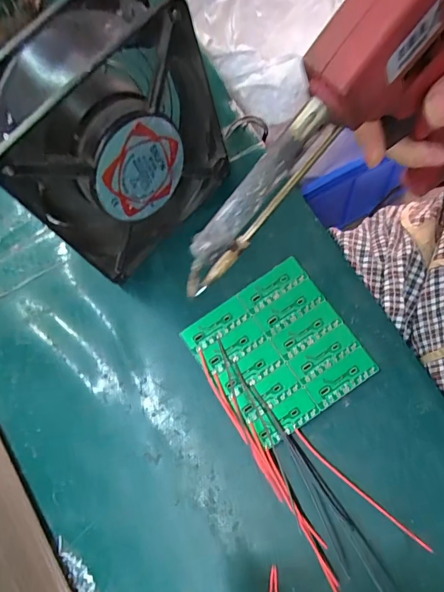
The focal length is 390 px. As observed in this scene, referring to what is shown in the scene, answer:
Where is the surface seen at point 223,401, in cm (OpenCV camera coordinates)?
(0.3, 7.4, 25.0)

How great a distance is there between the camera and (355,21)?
165 mm

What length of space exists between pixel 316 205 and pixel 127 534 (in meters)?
0.844

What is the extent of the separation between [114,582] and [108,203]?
0.755ft

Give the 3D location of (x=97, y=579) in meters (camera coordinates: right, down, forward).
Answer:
(-0.078, 0.183, 0.226)

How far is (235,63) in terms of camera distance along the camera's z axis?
2.544ft

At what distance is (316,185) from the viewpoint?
2.983 feet

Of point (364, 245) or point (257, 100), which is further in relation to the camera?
point (257, 100)

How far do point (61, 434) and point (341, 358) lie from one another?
19.6 centimetres

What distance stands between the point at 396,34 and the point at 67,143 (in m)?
0.158

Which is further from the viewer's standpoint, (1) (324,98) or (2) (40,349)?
(2) (40,349)

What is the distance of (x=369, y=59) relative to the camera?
16.0 centimetres

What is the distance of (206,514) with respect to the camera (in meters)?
0.231

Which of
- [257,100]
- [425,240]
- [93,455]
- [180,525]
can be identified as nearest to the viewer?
[180,525]

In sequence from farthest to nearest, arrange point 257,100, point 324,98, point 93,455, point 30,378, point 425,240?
1. point 257,100
2. point 425,240
3. point 30,378
4. point 93,455
5. point 324,98

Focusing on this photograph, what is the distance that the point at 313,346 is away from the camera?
25.1 cm

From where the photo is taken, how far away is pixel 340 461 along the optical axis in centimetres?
22.3

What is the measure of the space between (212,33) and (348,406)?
2.477 ft

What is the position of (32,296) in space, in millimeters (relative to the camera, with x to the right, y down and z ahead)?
(-129, 10, 309)

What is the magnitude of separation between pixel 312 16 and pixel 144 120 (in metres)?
0.671

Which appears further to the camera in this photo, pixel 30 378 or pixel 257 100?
pixel 257 100

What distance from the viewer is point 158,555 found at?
0.225 metres

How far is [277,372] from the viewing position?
250 millimetres
